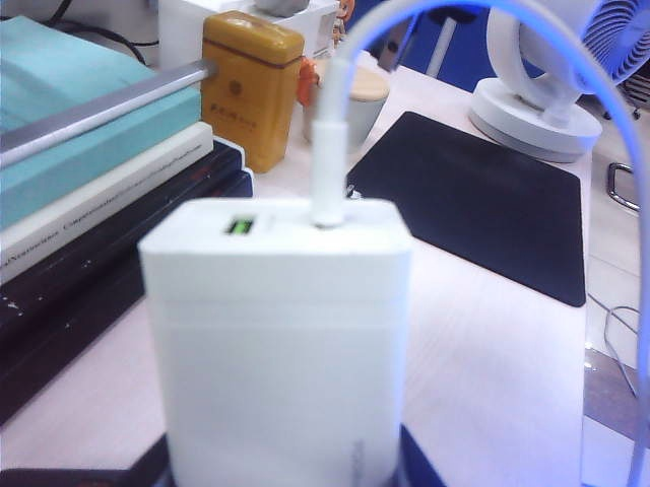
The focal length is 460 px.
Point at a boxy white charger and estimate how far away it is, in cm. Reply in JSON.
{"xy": [278, 311], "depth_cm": 7.3}
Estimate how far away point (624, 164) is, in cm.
263.6
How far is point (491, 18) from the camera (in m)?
0.657
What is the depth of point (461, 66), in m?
2.264
